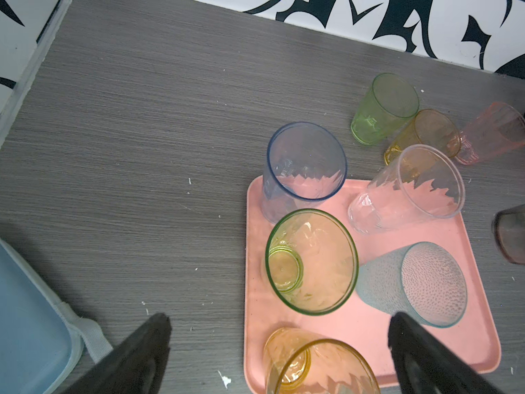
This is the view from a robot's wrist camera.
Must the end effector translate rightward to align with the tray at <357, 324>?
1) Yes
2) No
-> 1) Yes
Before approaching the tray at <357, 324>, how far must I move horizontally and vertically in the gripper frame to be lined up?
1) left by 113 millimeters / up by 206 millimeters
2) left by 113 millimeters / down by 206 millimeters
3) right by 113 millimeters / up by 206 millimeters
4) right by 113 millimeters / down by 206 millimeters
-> 4) right by 113 millimeters / down by 206 millimeters
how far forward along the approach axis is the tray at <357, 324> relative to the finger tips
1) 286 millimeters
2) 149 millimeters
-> 2) 149 millimeters
